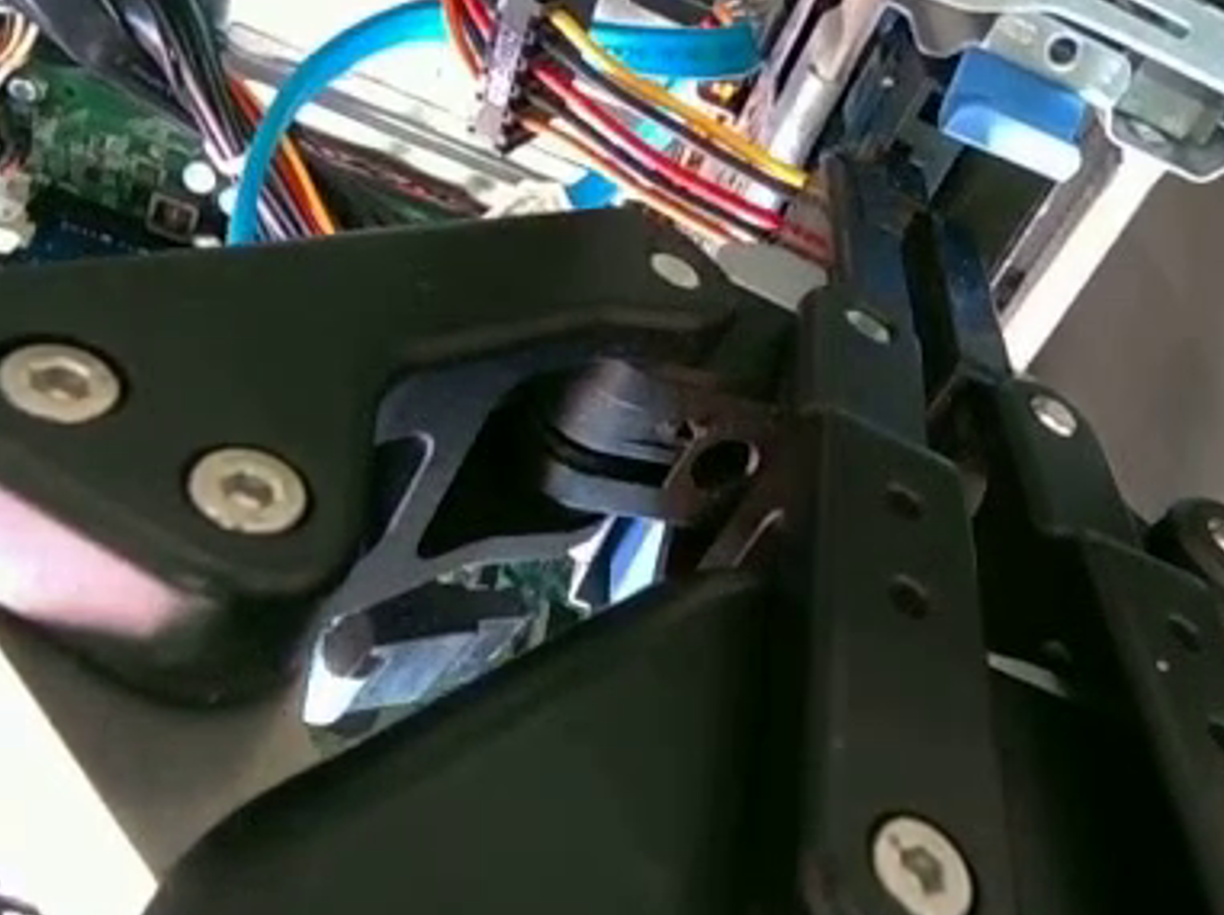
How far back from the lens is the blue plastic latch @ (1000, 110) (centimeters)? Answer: Roughly 14.2 cm.
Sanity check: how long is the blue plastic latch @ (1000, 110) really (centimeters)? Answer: That's around 1.5 cm.
